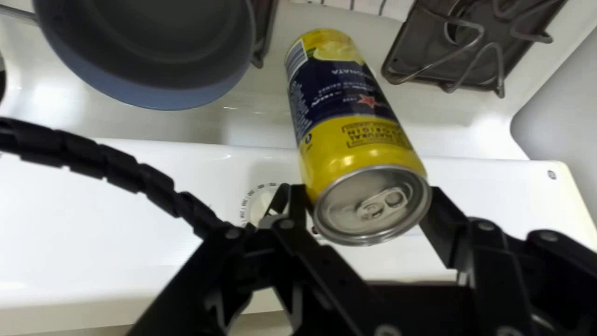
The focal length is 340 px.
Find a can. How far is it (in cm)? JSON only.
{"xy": [345, 100], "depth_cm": 16.3}
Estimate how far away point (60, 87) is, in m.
0.408
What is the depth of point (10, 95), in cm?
38.8
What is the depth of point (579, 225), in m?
0.467
